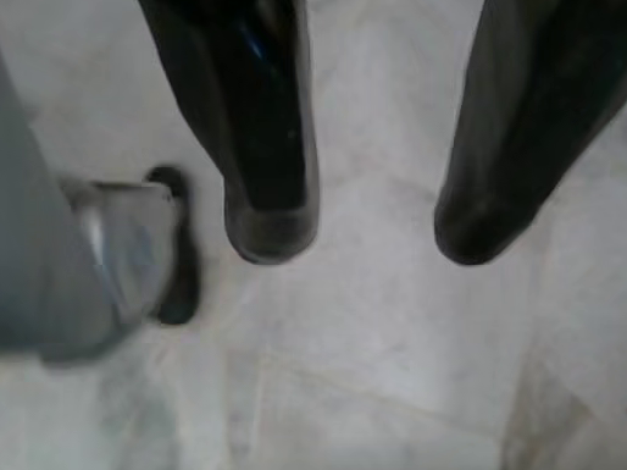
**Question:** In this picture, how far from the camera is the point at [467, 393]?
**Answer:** 0.603 m

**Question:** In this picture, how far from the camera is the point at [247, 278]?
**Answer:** 0.601 m

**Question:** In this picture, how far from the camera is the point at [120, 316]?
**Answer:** 0.284 m

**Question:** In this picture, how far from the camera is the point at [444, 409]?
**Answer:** 0.597 m

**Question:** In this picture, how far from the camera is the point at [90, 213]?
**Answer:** 0.258 m

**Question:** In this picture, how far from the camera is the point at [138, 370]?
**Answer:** 0.576 m

